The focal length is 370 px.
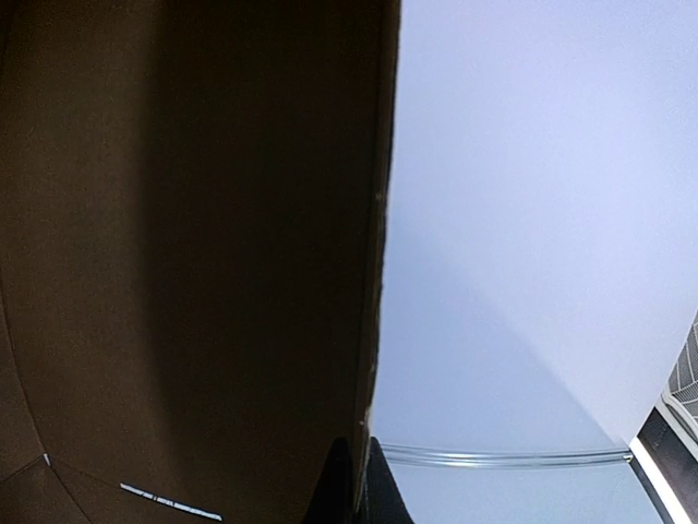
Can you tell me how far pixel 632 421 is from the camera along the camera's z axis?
27.89 inches

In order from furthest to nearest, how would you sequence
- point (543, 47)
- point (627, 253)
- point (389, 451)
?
point (389, 451) > point (627, 253) > point (543, 47)

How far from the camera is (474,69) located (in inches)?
21.59

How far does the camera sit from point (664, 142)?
0.53 m

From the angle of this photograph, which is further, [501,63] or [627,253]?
[627,253]

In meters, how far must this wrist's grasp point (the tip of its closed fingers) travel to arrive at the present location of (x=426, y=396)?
0.70

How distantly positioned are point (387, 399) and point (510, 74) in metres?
0.67

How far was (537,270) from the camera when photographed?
0.63 metres

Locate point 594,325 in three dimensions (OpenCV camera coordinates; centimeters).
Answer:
(50.7, 13.6, 65.1)

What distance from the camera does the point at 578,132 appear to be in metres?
0.55

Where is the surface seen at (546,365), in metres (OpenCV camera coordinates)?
(0.413, 0.220, 0.688)

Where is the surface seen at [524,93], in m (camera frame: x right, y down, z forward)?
(0.298, -0.287, 0.549)

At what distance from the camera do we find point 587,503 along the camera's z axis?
0.61 m

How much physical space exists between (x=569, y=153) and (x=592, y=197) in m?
0.09

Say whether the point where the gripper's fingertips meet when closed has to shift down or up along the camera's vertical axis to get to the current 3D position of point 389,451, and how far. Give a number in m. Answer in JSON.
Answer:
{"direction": "down", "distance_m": 0.382}

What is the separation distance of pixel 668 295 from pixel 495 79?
0.60m

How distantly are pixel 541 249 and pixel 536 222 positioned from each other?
0.174 feet

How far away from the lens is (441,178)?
24.02 inches

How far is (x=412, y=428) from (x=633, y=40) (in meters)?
0.93

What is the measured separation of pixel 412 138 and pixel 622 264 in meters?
0.49

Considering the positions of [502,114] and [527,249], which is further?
[527,249]

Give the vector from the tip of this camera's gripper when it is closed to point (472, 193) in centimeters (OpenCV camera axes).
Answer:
(20.9, -16.7, 51.8)

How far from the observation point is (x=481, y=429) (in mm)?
751

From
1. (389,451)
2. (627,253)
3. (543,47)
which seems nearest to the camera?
(543,47)

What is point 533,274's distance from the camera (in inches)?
25.11

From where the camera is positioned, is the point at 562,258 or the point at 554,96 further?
the point at 562,258
